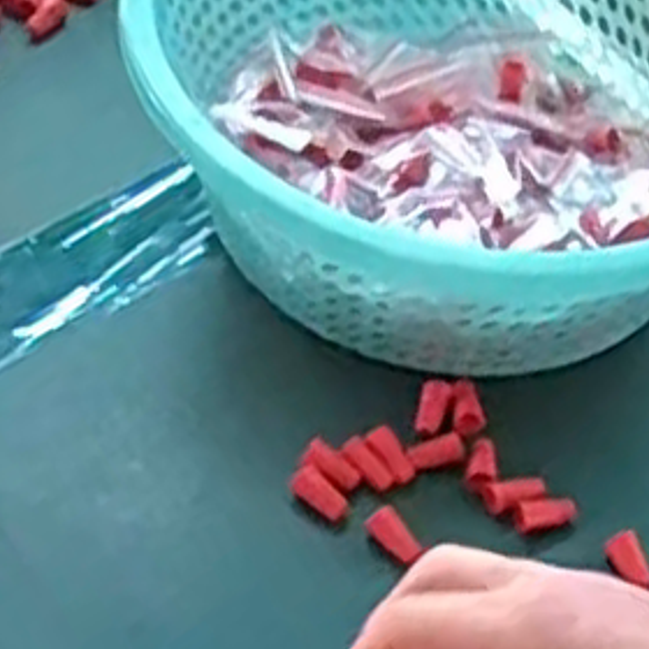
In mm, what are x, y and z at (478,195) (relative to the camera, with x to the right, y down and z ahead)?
(61, -50, 584)

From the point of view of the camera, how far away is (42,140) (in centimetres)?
70.3

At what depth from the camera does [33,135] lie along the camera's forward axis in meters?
0.71

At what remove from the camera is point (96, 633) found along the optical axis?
517mm

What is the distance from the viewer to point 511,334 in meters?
0.56

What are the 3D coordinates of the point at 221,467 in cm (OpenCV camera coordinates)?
(-4.0, 5.5, 57.1)

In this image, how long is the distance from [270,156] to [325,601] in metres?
0.18

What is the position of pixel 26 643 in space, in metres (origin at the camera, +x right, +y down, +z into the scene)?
(-0.104, 0.111, 0.512)

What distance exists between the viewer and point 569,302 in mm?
545

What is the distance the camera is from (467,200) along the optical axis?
0.58 m

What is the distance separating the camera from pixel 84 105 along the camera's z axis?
0.72m

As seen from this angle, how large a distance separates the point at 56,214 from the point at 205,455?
6.07 inches

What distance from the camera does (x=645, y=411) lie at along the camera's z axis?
59.9cm

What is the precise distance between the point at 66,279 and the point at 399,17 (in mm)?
210

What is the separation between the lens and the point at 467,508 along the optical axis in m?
0.56

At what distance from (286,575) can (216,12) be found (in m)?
0.26
